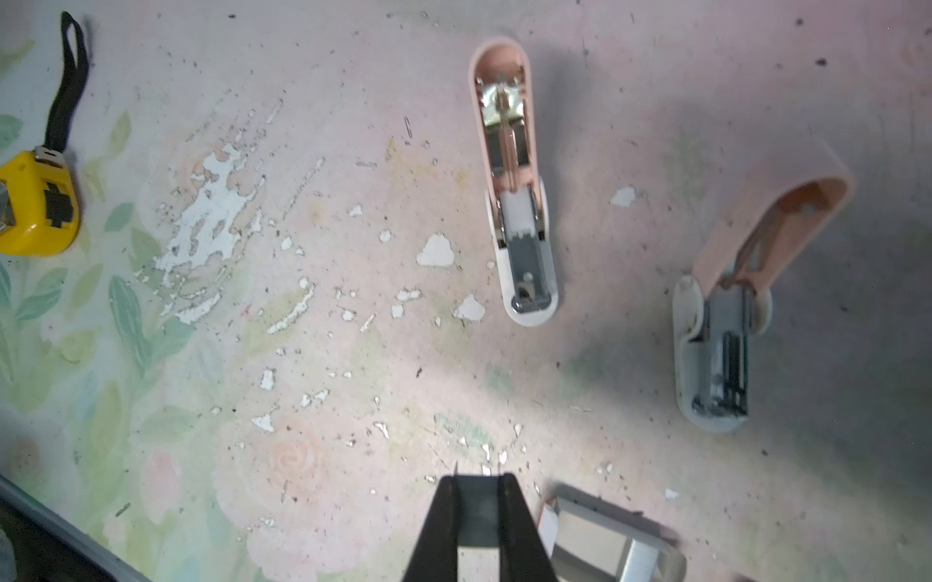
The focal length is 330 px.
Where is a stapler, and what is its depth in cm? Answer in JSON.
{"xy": [500, 69], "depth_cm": 11.6}
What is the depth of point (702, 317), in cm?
13.6
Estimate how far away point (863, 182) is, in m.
0.147
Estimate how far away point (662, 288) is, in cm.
16.1
